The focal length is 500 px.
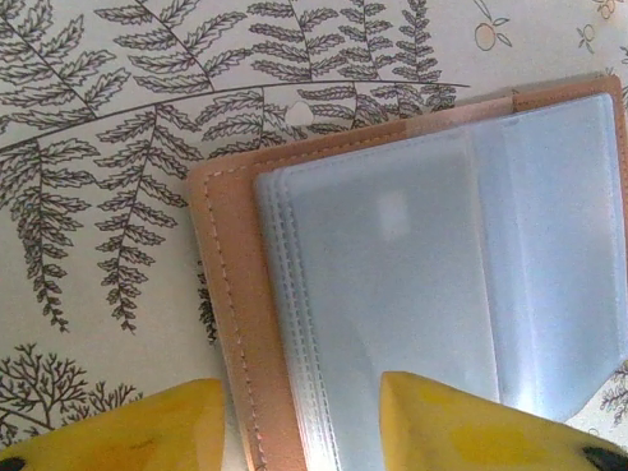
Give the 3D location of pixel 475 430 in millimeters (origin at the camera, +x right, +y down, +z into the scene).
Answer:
(23, 28, 73)

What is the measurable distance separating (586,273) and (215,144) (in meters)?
0.129

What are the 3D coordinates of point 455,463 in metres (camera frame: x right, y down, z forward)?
(0.017, 0.028, 0.063)

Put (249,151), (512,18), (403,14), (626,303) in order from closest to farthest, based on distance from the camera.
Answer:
(249,151) < (403,14) < (512,18) < (626,303)

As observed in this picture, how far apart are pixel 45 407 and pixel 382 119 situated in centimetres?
9.9

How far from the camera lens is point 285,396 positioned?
4.39 inches

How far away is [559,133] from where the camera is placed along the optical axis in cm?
15.2

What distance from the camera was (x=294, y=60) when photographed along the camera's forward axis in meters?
0.113

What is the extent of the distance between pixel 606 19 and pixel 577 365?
0.393 feet

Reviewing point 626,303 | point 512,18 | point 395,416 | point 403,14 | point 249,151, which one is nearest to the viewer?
point 395,416

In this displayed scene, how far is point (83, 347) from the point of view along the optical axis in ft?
0.311

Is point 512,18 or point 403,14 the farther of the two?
point 512,18

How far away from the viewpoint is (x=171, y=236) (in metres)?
0.102

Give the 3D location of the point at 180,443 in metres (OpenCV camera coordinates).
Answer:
(-0.018, 0.028, 0.068)

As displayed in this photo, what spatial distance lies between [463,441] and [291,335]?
44mm

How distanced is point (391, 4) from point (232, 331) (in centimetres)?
9.0

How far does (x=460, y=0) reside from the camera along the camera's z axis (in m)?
0.139

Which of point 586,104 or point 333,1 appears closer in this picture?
point 333,1

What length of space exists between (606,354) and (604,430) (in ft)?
0.129

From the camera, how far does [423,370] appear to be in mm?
124

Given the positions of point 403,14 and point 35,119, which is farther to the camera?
point 403,14

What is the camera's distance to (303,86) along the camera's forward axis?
0.115 m

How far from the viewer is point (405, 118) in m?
0.132
